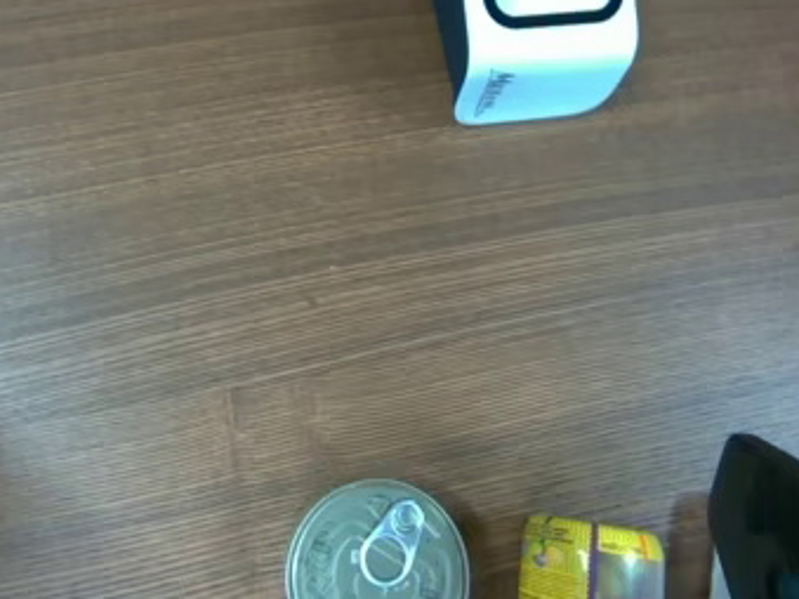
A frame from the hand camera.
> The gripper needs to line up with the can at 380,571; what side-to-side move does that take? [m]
0.021 metres right, approximately.
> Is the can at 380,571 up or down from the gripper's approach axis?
It's down.
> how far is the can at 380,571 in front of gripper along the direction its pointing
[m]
0.143 metres along the approach axis.
